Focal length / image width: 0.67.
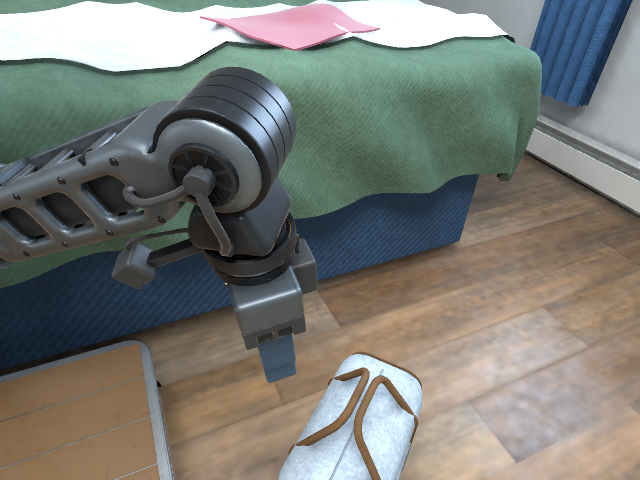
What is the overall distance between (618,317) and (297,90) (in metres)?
1.079

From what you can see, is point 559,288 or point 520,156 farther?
point 559,288

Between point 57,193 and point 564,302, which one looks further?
point 564,302

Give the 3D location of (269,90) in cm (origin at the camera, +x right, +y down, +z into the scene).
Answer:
(-3.0, -8.8, 25.6)

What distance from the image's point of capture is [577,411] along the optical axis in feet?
3.177

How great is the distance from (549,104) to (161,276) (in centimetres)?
172.1

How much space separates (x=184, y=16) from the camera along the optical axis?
1166 mm

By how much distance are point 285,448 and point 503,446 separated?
0.452m

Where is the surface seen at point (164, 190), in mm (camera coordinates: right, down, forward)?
(-94, -30, 261)

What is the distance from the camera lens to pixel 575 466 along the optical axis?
0.871 m

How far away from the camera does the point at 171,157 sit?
233mm

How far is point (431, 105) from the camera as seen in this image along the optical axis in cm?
97.6

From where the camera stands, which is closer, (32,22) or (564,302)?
(32,22)

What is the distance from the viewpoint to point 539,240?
1.477m

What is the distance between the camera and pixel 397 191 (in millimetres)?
1067

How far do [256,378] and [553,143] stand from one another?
1552 mm

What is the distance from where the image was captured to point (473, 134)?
1054 millimetres

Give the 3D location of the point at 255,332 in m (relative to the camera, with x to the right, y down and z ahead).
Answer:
(-0.048, 0.068, 0.319)

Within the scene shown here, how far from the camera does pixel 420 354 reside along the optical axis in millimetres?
1077

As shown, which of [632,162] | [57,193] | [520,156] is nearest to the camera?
[57,193]

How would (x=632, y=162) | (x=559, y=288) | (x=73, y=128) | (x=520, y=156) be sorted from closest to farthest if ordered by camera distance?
1. (x=73, y=128)
2. (x=520, y=156)
3. (x=559, y=288)
4. (x=632, y=162)

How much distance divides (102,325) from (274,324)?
33.54 inches

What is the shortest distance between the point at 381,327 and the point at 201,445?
20.37 inches
